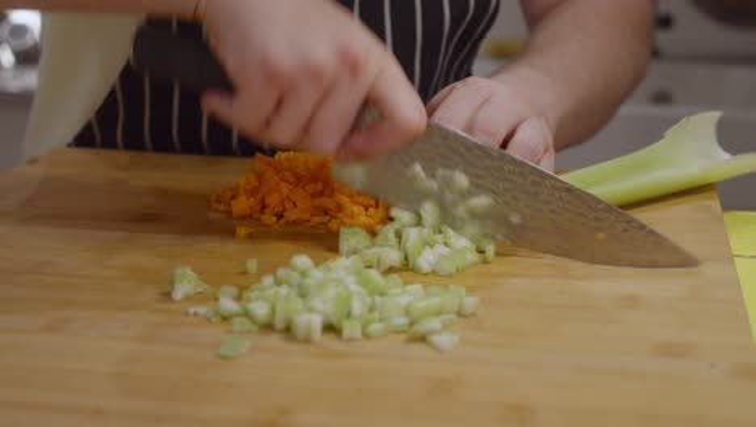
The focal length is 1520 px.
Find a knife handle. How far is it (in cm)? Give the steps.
Pixel: (193, 65)
Edge pixels: (134, 46), (373, 120)
Size in the image = √((373 - 134)² + (120 - 46)²) = 250 px
Real size ≈ 12.9 cm
Depth = focal length · real size / size in the image = 1520 · 12.9 / 250 = 78.4 cm
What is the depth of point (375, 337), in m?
0.719
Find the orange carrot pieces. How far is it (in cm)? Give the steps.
Pixel: (296, 196)
Edge pixels: (212, 194), (386, 207)
Size in the image = √((386 - 212)² + (207 - 194)²) = 174 px
Real size ≈ 10.0 cm
Depth = focal length · real size / size in the image = 1520 · 10.0 / 174 = 87.4 cm
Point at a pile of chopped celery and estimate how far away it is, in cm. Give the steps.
Pixel: (362, 277)
Edge pixels: (188, 312), (491, 241)
Size in the image = √((491 - 188)² + (312 - 241)²) = 311 px
Real size ≈ 15.4 cm
Depth = focal length · real size / size in the image = 1520 · 15.4 / 311 = 75.3 cm
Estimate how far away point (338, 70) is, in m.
0.735
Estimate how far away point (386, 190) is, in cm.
85.0
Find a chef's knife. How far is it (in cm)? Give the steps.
Pixel: (482, 164)
Edge pixels: (133, 52), (690, 266)
Size in the image = √((690 - 133)² + (266 - 52)²) = 597 px
Real size ≈ 31.8 cm
Depth = focal length · real size / size in the image = 1520 · 31.8 / 597 = 81.0 cm
